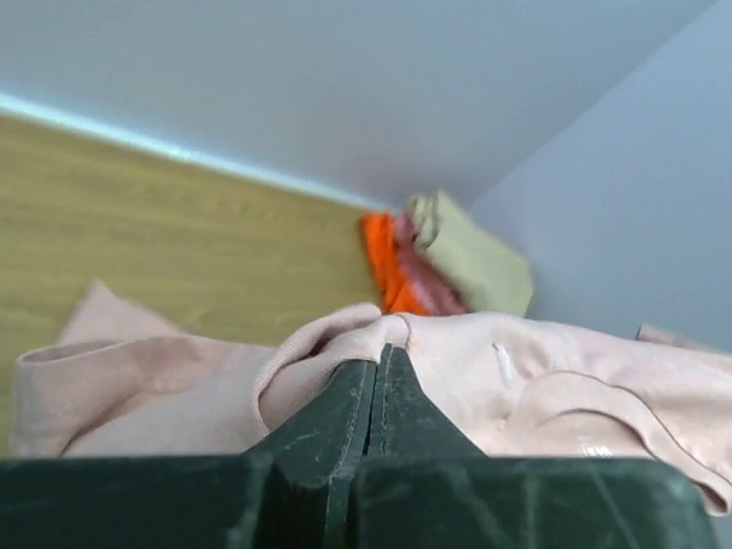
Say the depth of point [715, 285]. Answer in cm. Approximately 75.1 centimetres.
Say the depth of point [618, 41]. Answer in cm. Approximately 79.7 centimetres.
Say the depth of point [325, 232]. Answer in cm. Approximately 84.0 centimetres.
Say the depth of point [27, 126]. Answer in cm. Approximately 61.1 centimetres.
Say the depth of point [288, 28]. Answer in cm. Approximately 63.8 centimetres.
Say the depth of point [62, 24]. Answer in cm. Approximately 56.4 centimetres.
